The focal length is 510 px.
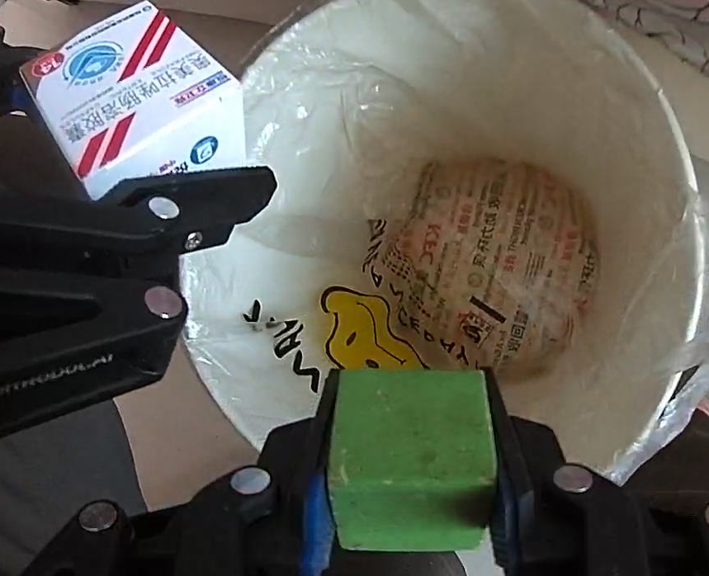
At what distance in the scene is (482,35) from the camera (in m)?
0.242

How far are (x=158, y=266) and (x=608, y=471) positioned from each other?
0.169 metres

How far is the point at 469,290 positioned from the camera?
0.471 meters

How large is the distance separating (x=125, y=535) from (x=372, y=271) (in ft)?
1.206

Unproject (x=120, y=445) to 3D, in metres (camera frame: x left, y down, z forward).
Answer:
(0.145, 0.096, 0.277)

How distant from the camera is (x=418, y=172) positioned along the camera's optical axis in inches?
16.54

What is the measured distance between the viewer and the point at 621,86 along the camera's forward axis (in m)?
0.187

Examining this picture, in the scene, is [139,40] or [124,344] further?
[139,40]

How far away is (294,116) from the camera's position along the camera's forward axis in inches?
10.72

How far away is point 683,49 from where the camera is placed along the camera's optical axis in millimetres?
151

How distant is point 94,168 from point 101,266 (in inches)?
0.86

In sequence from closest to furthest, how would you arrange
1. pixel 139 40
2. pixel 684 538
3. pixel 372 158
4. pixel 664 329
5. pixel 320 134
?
pixel 684 538
pixel 139 40
pixel 664 329
pixel 320 134
pixel 372 158

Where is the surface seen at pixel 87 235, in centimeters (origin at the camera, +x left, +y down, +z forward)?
(5.0, -0.9, 8.5)

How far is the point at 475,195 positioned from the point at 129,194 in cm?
40.5

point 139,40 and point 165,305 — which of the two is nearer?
point 165,305

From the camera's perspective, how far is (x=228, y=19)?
0.566m

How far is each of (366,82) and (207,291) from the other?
150 mm

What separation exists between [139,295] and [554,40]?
0.717 feet

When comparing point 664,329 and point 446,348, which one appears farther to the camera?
point 446,348

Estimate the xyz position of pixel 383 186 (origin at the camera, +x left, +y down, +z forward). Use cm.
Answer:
(-2.2, -7.9, 39.2)

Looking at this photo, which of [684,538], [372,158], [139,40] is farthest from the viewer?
[372,158]

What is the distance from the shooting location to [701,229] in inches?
6.13

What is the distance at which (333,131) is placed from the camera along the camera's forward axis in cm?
30.7
